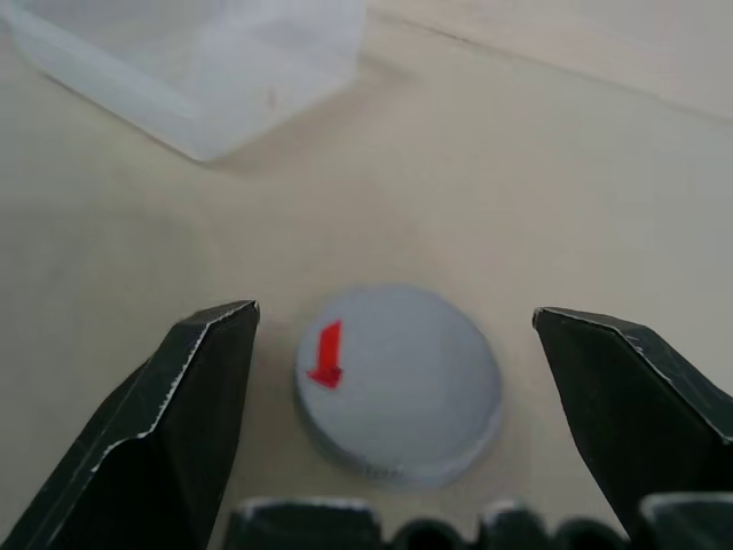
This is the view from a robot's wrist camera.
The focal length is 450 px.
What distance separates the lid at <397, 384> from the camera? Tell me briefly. Relative to the camera, the lid at <397, 384> sits at a depth of 3.9 inches.
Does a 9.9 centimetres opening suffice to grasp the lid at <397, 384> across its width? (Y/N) Y
